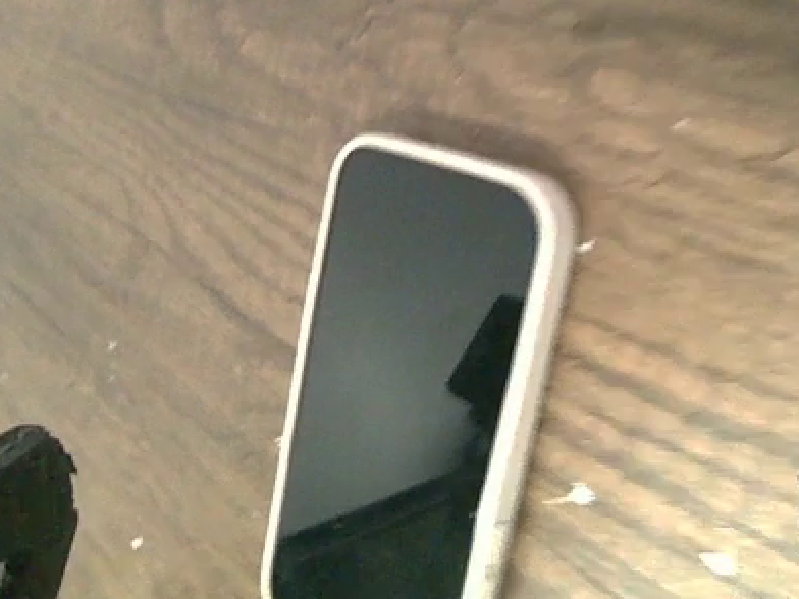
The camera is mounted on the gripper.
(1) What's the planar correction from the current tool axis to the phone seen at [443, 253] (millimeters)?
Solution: right by 2, down by 25
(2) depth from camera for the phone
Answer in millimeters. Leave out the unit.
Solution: 196
